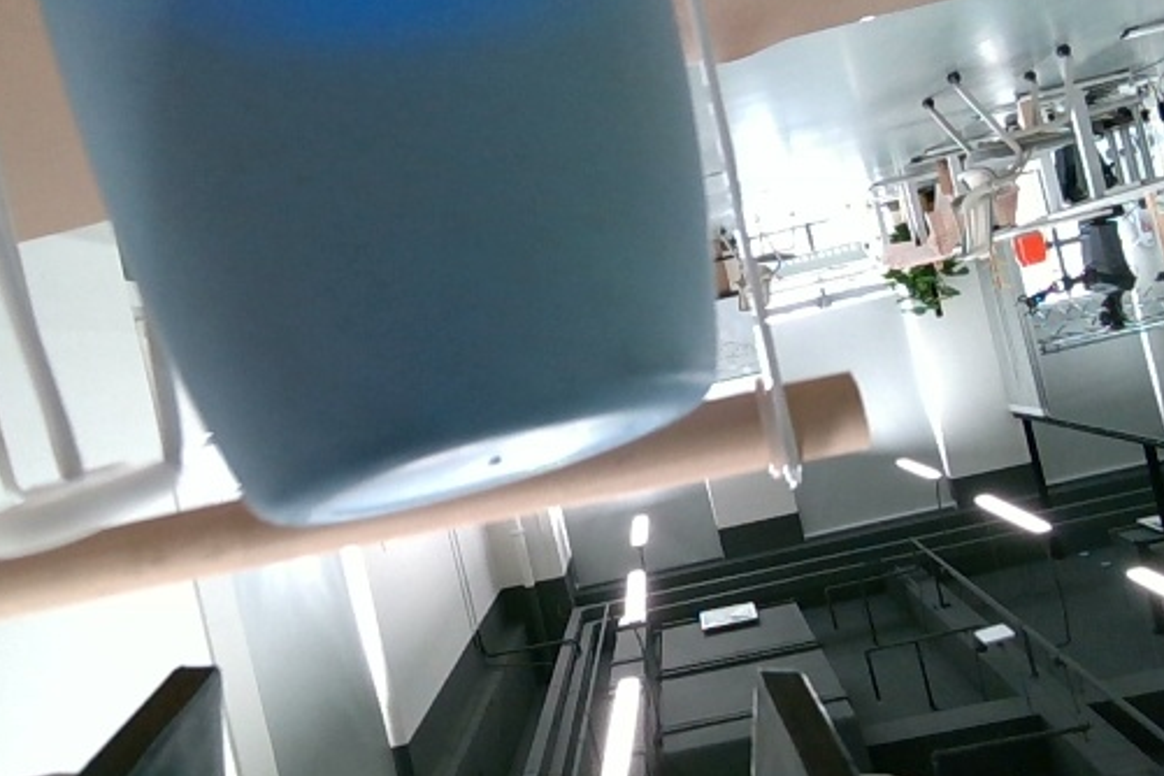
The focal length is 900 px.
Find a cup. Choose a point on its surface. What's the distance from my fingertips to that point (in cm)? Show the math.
Where the fingertips would meet: at (494, 684), depth: about 16.4 cm
Cup: at (358, 126), depth: about 8.9 cm
Ahead = object depth - fingertip depth = 8.9 - 16.4 = -7.5 cm
Right of the fingertips: about -0.9 cm
Down from the fingertips: about -8.4 cm
Total distance = sqrt(ahead^2 + right^2 + down^2) = sqrt((-7.5)^2 + (-0.9)^2 + (-8.4)^2) = 11.3 cm
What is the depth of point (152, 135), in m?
0.09
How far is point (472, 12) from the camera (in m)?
0.09
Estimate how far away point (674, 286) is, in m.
0.10
